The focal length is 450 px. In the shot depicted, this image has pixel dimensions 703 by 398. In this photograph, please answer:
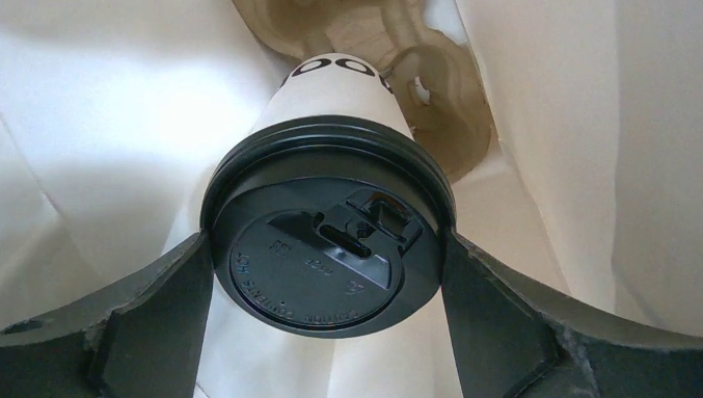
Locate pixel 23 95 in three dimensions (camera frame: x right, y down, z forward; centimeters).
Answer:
(-17.1, -5.4, 22.4)

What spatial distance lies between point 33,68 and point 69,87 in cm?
1.8

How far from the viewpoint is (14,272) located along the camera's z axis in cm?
23.3

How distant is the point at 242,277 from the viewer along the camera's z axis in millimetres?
146

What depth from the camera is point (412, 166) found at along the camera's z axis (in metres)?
0.138

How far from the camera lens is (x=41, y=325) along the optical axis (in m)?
0.074

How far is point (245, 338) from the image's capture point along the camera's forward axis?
12.23 inches

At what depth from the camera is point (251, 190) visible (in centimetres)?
13.1

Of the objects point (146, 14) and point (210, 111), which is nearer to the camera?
point (146, 14)

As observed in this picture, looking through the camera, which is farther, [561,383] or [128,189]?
[128,189]

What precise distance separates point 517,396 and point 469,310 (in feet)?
0.097

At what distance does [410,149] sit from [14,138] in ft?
0.697

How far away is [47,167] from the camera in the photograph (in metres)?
0.234

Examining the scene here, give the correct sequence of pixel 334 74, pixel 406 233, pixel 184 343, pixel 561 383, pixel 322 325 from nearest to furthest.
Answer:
pixel 561 383 → pixel 184 343 → pixel 406 233 → pixel 322 325 → pixel 334 74

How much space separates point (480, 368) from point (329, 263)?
0.179 ft

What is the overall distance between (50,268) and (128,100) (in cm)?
10.4

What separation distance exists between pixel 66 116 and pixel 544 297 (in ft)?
0.819

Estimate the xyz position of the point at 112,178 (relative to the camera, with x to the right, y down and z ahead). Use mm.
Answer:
(-138, -12, 253)

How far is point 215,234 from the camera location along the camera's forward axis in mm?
139

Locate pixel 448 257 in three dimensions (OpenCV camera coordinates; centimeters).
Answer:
(2.8, 1.7, 13.4)

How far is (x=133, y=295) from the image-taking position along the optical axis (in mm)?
90

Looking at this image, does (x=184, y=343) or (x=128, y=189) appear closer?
(x=184, y=343)

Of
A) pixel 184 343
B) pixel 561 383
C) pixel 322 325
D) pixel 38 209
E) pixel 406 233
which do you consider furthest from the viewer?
pixel 38 209
